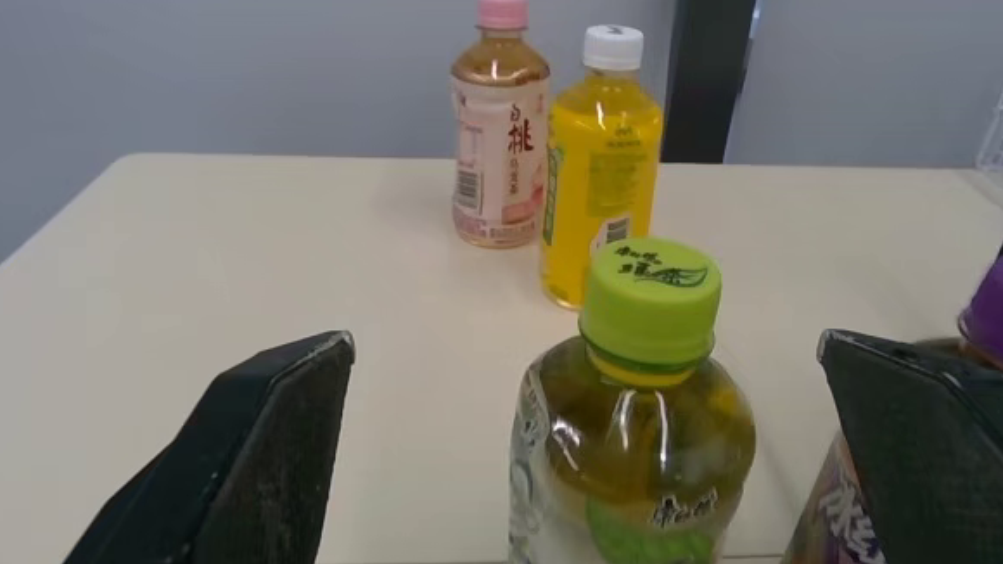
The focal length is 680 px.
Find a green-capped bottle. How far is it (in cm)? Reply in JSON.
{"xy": [626, 476], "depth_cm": 15.1}
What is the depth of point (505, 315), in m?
0.395
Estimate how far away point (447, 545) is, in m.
0.265
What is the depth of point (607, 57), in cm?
33.3
